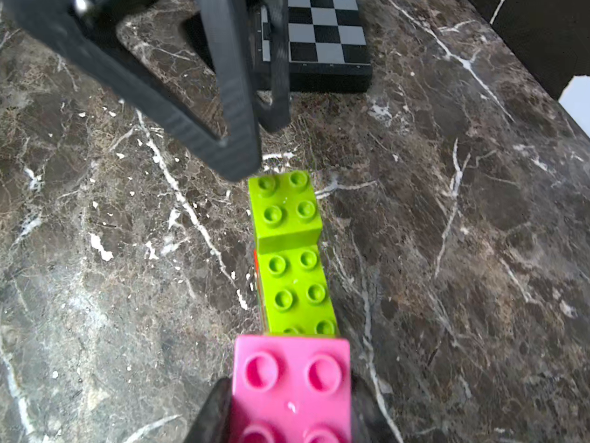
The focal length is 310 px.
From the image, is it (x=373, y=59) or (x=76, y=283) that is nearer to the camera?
(x=76, y=283)

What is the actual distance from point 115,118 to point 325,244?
260mm

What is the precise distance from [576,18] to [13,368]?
2.303ft

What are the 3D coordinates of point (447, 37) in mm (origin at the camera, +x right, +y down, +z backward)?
(221, -250, -454)

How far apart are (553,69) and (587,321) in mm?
339

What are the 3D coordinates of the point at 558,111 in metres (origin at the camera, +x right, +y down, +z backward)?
(0.344, -0.134, -0.414)

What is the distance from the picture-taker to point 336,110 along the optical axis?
0.373 metres

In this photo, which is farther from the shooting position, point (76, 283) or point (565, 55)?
point (565, 55)

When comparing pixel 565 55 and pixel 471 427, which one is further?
pixel 565 55

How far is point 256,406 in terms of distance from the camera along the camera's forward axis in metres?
0.082

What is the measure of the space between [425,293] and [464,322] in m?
0.040

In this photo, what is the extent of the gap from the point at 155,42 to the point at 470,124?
0.406 metres

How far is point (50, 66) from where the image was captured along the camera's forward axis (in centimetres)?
35.3

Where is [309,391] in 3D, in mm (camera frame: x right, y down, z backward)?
(4, 41, -83)

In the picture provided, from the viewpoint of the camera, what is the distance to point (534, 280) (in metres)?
0.313

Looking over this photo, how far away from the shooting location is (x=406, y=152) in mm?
359

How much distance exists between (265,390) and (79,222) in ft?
0.923

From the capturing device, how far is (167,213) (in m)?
0.298

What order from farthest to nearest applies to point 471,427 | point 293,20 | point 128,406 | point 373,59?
point 373,59 → point 293,20 → point 471,427 → point 128,406

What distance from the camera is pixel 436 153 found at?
0.364 m

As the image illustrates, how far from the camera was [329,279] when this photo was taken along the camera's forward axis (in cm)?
29.0

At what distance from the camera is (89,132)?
1.062ft

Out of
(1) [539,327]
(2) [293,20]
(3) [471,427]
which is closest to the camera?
(3) [471,427]
